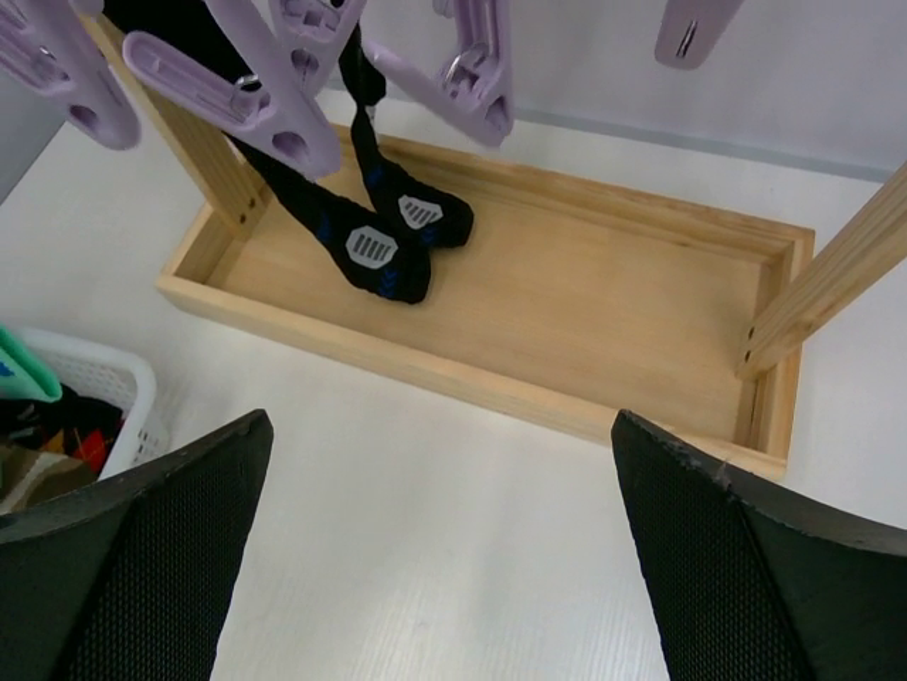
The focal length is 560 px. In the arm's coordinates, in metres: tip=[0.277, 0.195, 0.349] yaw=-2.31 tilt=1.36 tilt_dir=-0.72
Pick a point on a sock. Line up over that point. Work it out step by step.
Sock: at (420, 209)
Where the gripper would land: (478, 563)
Offset right in the image ≈ -0.050 m
Offset up in the image ≈ 0.322 m
Image right, in the arm's axes = (cos(yaw), sin(yaw)) = (cos(-2.31), sin(-2.31)) = (-0.674, -0.739)
Image up, in the arm's axes = (-sin(yaw), cos(yaw)) = (0.739, -0.674)
Move = offset right * image right + offset up * image up = -0.050 * (-0.674, -0.739) + 0.322 * (0.739, -0.674) = (0.272, -0.180) m
Goal = tip + move = (0.277, 0.195) + (0.272, -0.180) = (0.549, 0.015) m
Distance to move = sqrt(0.272^2 + (-0.180)^2) = 0.326 m
Lined up before moving (within 0.02 m)? 0.326 >= 0.02, so no
